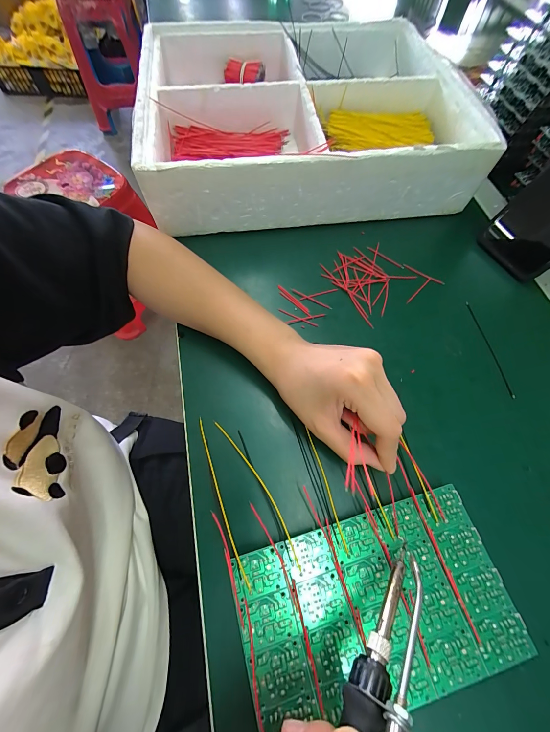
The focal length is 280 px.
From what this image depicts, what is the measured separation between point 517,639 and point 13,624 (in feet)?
1.007

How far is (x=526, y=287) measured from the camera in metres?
0.313

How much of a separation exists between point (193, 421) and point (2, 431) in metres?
0.122

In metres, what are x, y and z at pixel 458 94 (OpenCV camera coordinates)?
(0.215, -0.319, 0.331)

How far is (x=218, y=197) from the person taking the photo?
28.9 centimetres

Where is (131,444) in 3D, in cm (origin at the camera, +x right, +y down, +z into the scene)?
(-17.9, 9.8, 35.3)

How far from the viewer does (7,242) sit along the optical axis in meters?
0.185

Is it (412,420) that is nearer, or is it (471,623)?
(471,623)

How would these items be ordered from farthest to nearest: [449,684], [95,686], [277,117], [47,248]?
1. [277,117]
2. [95,686]
3. [47,248]
4. [449,684]

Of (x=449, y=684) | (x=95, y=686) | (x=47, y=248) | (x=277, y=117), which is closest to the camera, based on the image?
(x=449, y=684)

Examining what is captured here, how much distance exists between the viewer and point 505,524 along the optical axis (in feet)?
0.720

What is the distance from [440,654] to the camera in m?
0.175

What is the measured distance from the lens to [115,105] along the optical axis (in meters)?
1.683

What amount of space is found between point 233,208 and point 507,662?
421 millimetres

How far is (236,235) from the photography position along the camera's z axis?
0.339 meters

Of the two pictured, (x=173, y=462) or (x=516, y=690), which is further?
(x=173, y=462)

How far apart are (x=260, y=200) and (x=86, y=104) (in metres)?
2.532

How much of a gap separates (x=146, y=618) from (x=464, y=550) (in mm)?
300

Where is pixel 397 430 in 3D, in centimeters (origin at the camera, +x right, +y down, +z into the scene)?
(7.8, 4.1, 18.0)

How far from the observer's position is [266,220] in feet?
1.063

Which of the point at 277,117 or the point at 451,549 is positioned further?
the point at 277,117

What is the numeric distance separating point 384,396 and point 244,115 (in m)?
0.398

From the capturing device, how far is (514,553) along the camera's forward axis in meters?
0.212
